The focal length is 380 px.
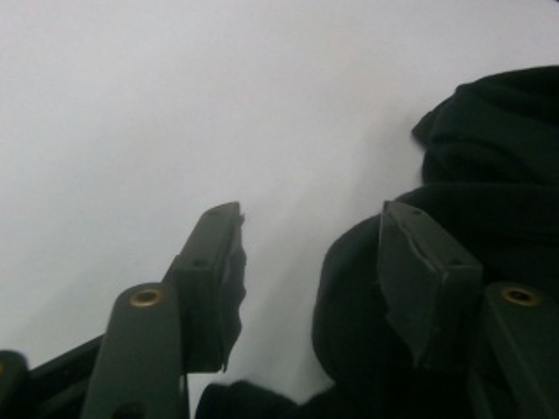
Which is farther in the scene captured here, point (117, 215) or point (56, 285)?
point (117, 215)

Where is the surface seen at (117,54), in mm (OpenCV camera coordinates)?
(-100, -95, 231)

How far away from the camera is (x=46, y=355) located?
0.135 metres

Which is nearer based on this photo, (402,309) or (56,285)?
(402,309)

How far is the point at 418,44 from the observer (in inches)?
11.21

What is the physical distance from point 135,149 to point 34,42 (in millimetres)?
108

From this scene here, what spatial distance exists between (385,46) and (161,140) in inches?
7.11

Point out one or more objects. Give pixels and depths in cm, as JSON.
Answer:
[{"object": "garment", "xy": [533, 175], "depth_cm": 16.4}]

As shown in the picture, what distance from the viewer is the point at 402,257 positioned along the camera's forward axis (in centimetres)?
8.7

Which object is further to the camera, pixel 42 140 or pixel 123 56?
pixel 123 56

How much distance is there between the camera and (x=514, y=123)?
17.9 centimetres

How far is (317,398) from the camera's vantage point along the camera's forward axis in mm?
131

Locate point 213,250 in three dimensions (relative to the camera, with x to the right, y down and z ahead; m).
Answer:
(-0.014, 0.009, 0.080)

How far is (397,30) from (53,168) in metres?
0.258

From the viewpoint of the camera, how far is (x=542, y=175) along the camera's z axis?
0.162 metres

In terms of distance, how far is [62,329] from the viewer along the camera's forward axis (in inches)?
5.55

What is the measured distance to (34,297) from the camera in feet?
0.478

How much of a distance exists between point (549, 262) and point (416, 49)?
20.5 centimetres
